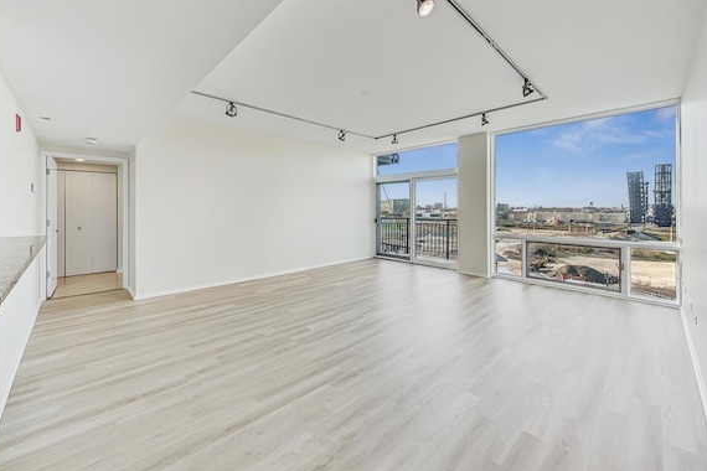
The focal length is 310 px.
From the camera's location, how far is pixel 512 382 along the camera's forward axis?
2198mm

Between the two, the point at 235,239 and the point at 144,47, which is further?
the point at 235,239

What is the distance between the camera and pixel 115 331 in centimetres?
325

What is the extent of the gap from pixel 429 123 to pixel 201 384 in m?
4.60

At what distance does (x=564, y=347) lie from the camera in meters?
2.71

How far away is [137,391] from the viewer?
2179mm

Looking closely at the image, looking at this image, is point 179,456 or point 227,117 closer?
point 179,456

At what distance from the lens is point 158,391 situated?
217cm

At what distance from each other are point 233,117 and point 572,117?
5.02 metres

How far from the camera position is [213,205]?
507 centimetres

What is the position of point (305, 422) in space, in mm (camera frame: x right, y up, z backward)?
(-278, -1105, -1834)

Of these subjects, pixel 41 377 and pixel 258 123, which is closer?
pixel 41 377

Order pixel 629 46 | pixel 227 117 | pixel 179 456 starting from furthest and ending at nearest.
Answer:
pixel 227 117
pixel 629 46
pixel 179 456

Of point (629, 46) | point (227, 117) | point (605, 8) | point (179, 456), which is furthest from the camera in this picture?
point (227, 117)

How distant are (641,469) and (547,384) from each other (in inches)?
27.9

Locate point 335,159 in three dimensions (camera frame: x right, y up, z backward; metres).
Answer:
(-0.39, 1.71, -6.87)

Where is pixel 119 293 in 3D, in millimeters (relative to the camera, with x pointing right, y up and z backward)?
(-3582, -886, -4851)

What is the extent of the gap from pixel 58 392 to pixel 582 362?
390cm

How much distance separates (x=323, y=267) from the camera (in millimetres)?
6667

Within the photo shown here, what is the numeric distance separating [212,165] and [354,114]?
95.0 inches

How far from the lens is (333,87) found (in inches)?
138

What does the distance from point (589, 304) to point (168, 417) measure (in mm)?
4677

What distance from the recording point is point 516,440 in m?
1.65
